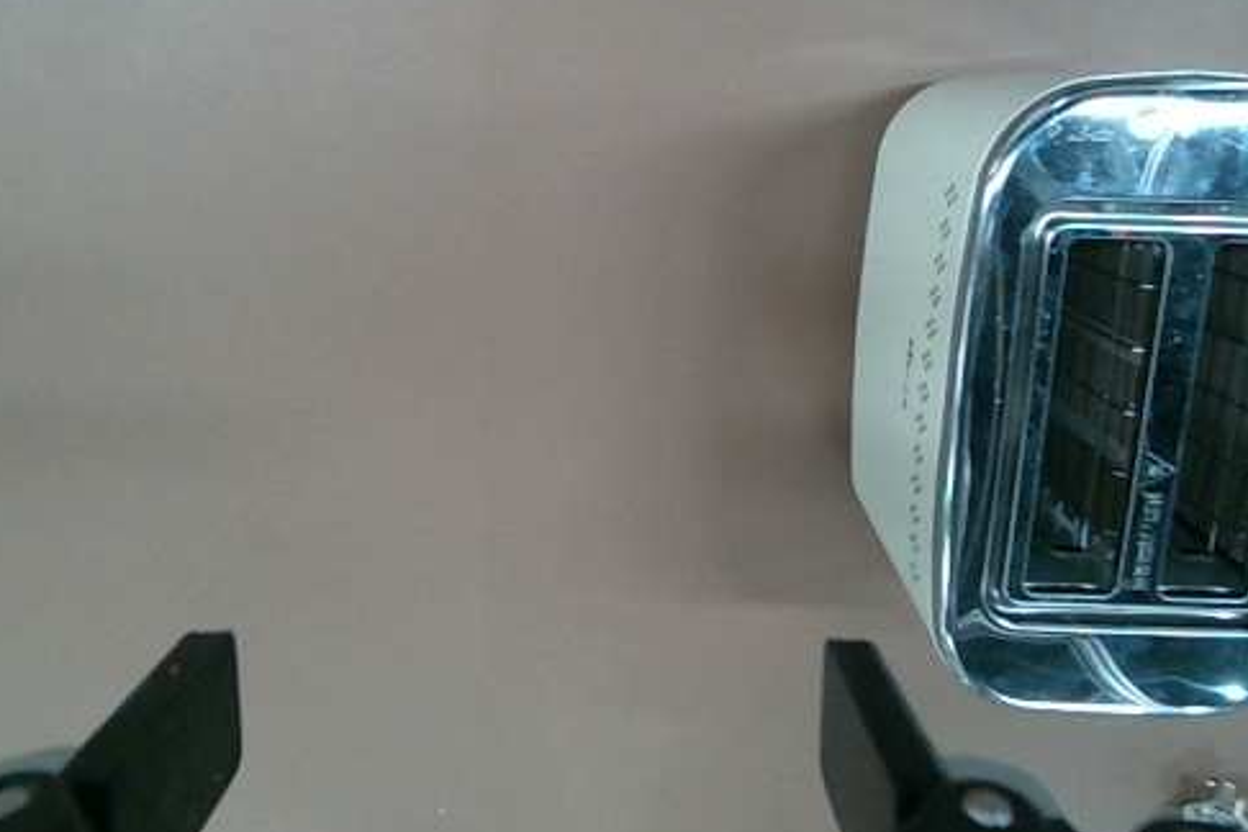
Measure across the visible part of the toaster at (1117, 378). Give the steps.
Physical span ≈ 24.2 cm
Endpoints: (1084, 710), (1148, 76)
Apparent span = √((1148 - 1084)² + (710 - 76)²) = 637 px
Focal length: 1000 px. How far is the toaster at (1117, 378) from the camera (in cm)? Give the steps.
Distance from the camera = focal length × physical span / apparent span = 1000 × 24.2 / 637 = 38.0 cm
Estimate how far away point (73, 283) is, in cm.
54.4
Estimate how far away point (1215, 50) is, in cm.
50.5
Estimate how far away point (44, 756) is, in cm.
60.7
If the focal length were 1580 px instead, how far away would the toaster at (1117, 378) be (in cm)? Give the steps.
Distance from the camera = focal length × physical span / apparent span = 1580 × 24.2 / 637 = 60.0 cm
